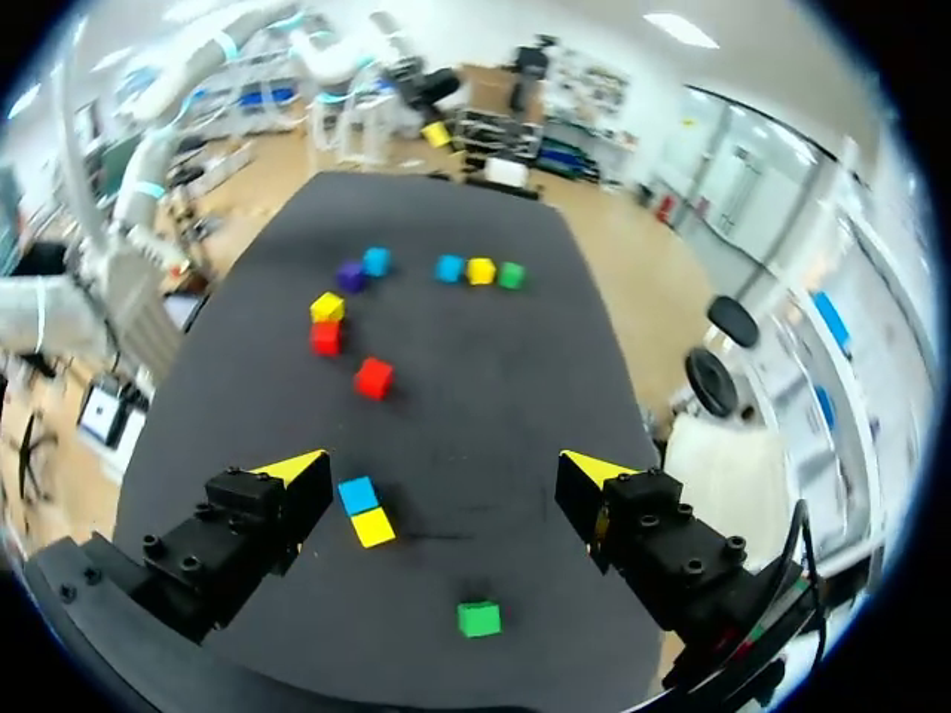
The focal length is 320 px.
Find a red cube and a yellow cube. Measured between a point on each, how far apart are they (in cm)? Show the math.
Red cube: pixel (375, 378), depth: about 33.0 cm
Yellow cube: pixel (375, 531), depth: about 23.3 cm
Offset across the image: about 12.8 cm
Depth offset = 33.0 - 23.3 = 9.7 cm
Straight-line distance = sqrt(offset across the image^2 + depth offset^2) = sqrt(12.8^2 + 9.7^2) = 16.1 cm
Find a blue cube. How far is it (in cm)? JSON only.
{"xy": [358, 496], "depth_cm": 24.9}
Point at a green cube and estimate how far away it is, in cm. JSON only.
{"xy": [513, 274], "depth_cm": 50.3}
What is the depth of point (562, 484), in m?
0.10
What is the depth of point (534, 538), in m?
0.28
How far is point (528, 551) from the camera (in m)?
0.27
